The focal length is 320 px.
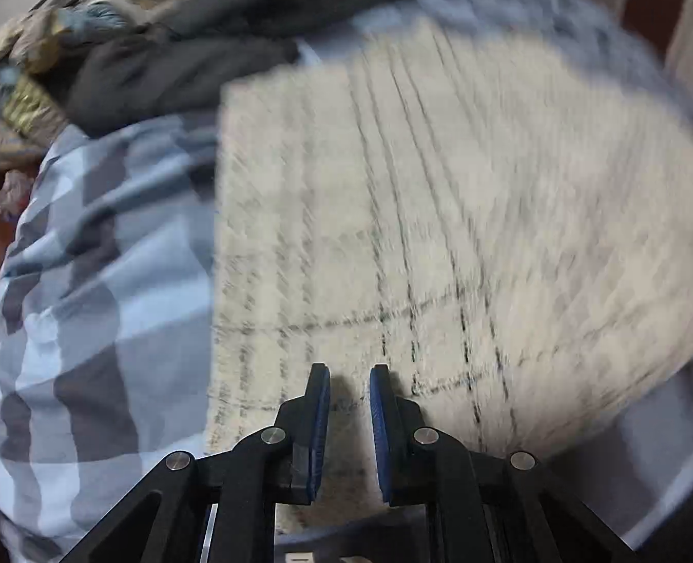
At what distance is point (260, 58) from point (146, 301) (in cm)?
28.0

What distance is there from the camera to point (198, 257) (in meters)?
0.200

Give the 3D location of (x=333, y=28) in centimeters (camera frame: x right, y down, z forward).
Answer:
(-2.2, -38.2, 36.4)

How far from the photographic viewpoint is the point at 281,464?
0.072m

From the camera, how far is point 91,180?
0.888 ft

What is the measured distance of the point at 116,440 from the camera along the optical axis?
150 mm

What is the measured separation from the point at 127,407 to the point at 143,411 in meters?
0.015

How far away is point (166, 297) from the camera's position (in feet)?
0.626

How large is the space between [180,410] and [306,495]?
0.131 m

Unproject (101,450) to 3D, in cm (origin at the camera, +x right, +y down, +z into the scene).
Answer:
(-17.1, 11.5, 14.6)

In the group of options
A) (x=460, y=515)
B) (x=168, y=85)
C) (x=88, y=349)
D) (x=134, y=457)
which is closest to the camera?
(x=460, y=515)

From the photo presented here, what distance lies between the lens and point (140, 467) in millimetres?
141

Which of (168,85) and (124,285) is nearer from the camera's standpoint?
(124,285)

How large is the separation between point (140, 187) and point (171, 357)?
0.160 m

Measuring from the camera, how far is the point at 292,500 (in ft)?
0.214

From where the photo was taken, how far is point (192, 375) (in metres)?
0.167

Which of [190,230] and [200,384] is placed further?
[190,230]
